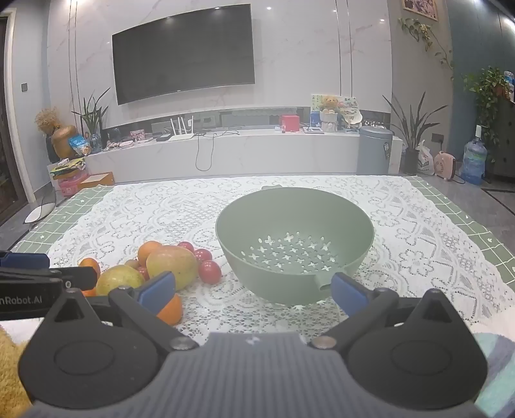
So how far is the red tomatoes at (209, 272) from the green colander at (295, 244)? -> 15 centimeters
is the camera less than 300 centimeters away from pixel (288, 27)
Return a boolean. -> True
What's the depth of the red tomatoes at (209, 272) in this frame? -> 31 centimeters
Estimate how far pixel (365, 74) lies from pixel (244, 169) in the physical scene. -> 134 centimeters
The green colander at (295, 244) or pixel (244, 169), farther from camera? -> Pixel (244, 169)
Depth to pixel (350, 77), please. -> 166 centimeters
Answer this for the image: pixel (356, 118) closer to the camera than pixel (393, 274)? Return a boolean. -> False
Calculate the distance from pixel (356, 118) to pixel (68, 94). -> 282 centimeters
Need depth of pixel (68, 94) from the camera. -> 172 centimeters
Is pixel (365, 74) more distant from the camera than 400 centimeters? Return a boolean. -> False
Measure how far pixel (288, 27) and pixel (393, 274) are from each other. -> 199 centimeters
